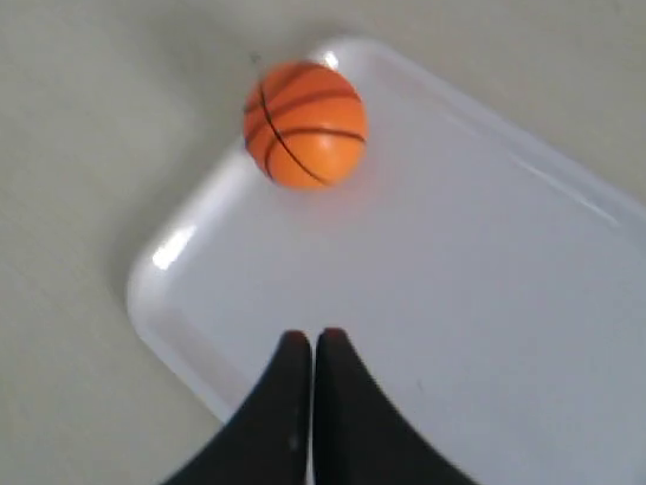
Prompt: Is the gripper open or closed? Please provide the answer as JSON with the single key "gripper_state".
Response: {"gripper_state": "closed"}

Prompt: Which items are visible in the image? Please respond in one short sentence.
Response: The image shows an orange ball with dark lines, a white tray, a plain surface beneath it and dark gripper fingers.

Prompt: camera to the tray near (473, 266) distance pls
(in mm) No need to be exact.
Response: 281 millimetres

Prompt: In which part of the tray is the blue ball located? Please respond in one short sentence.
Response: The ball is orange rather than blue, and it is located at a corner of the tray.

